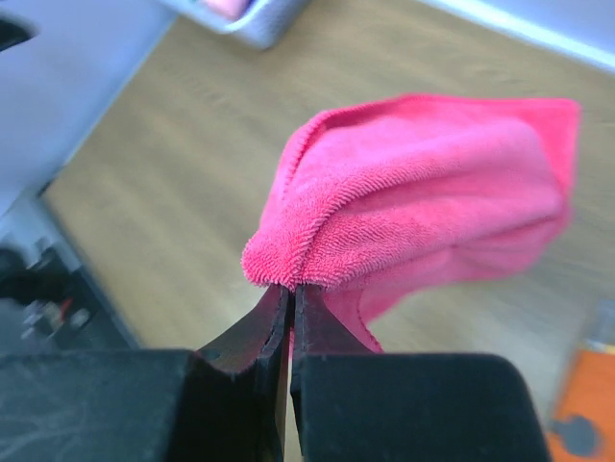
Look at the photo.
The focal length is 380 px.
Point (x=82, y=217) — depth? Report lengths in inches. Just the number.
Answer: 28.5
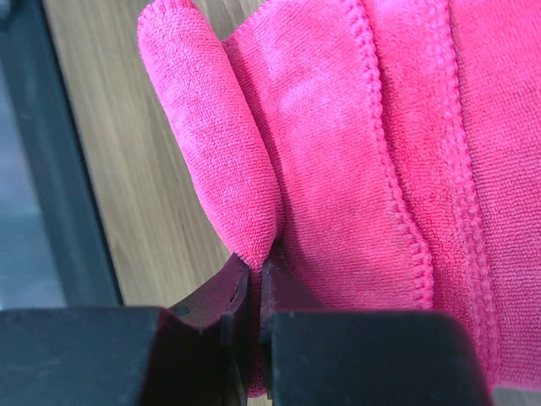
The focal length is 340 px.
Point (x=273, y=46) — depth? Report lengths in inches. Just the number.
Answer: 5.3
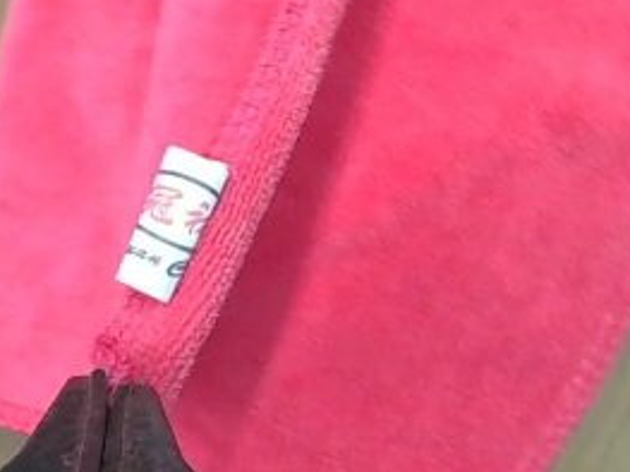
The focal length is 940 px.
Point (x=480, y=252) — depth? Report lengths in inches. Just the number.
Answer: 8.8
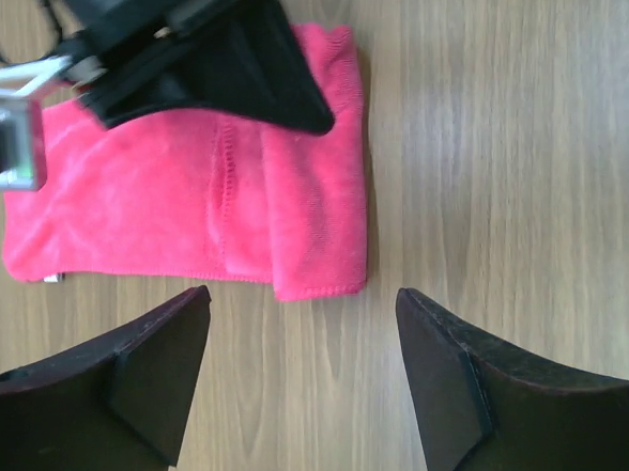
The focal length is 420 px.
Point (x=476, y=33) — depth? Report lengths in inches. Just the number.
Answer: 8.8
